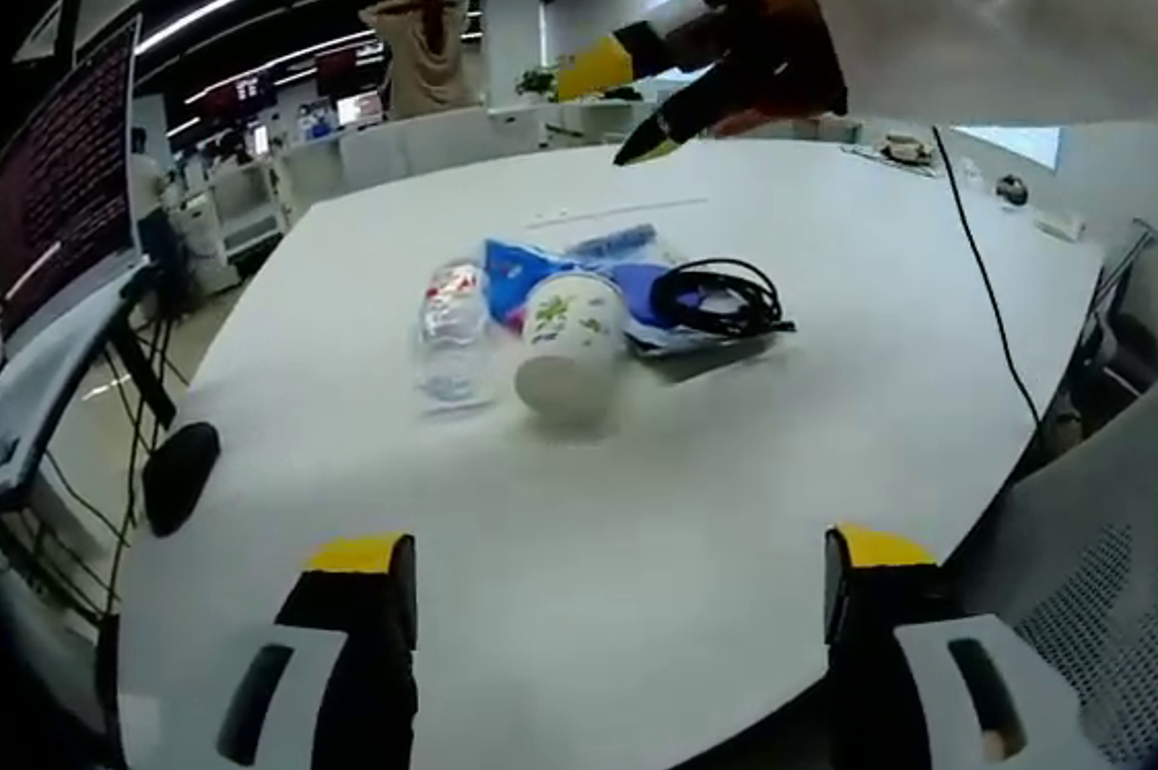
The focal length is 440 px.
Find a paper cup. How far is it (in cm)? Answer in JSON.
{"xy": [573, 338], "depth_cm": 24.9}
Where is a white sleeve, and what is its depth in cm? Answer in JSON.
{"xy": [911, 52], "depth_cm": 14.4}
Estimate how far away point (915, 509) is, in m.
0.197
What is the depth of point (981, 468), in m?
0.211
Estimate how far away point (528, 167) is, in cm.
91.8
